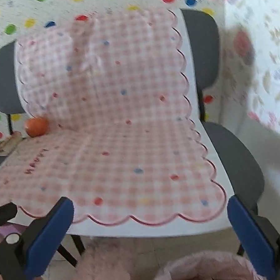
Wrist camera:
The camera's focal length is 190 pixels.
In camera coordinates, the spot at column 171, row 134 has a depth of 19.9 inches.
In camera coordinates, the pink bin @ column 166, row 272 has a depth of 13.8 inches.
In camera coordinates, the spot at column 275, row 12 has a depth of 14.9 inches.
In camera coordinates, the spot at column 191, row 18 has a depth of 18.9 inches.
In camera coordinates, the spot at column 81, row 133 has a depth of 22.9 inches.
In camera coordinates, the spot at column 100, row 211 has a depth of 12.1 inches.
The spot at column 192, row 70 and the spot at column 155, row 231 differ in depth, and the closer of them is the spot at column 155, row 231.
